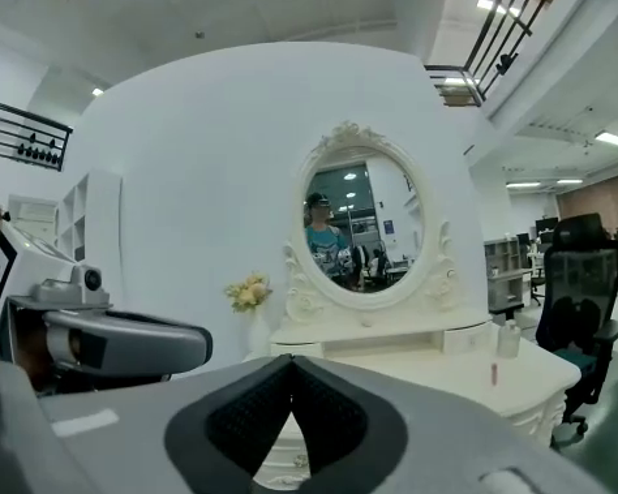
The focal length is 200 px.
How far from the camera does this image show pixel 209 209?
858 mm

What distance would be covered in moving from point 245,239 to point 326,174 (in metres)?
0.427

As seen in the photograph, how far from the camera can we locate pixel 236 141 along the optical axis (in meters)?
0.837

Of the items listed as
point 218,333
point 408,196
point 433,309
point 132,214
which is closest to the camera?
point 433,309

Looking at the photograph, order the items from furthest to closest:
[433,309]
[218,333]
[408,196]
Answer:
1. [218,333]
2. [408,196]
3. [433,309]

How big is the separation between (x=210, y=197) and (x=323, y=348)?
2.675 feet

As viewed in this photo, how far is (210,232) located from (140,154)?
36.52 inches

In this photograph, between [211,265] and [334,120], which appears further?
[211,265]

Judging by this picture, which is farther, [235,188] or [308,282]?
[235,188]

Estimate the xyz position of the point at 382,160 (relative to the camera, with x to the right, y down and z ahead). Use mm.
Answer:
(290, -337, 728)

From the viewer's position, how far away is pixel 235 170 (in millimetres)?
832

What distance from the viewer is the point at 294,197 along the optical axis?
749mm

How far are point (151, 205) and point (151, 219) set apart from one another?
9.0cm

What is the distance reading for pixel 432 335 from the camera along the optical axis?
58.9 cm

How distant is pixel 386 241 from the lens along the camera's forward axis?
2.375ft

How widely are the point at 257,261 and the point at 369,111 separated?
772 millimetres

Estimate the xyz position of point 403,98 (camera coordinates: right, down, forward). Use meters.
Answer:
(0.406, -0.628, 0.698)

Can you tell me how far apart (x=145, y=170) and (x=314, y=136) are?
1.106 m

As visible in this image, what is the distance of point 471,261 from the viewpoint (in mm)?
626

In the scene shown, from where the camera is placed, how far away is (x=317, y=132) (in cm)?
75.3

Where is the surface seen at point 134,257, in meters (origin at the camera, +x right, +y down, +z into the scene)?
(-1.104, 0.049, 0.983)

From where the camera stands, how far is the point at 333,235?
29.77 inches

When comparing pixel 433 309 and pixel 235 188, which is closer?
pixel 433 309
